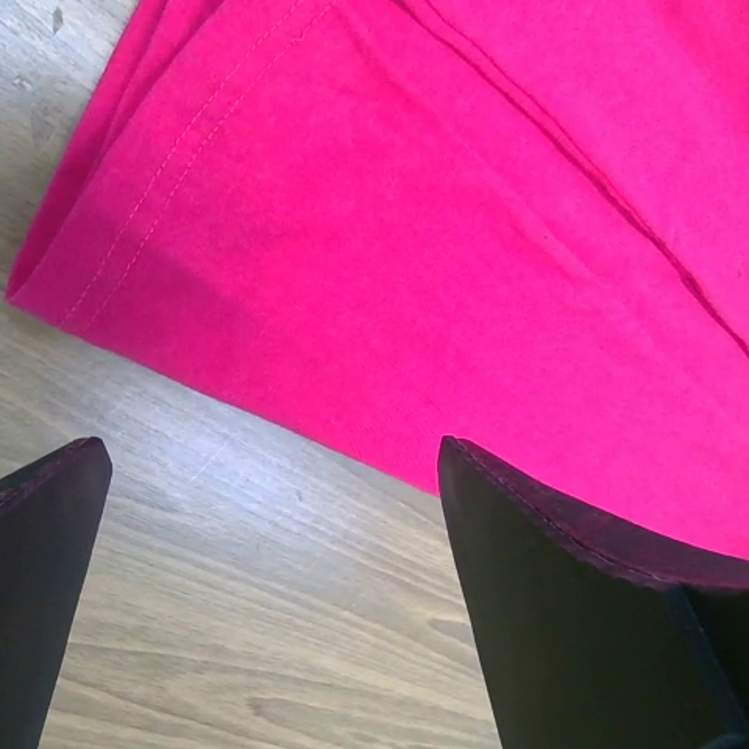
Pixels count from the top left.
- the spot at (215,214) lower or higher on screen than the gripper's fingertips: higher
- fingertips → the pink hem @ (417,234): 10 cm
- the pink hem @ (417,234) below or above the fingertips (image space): above
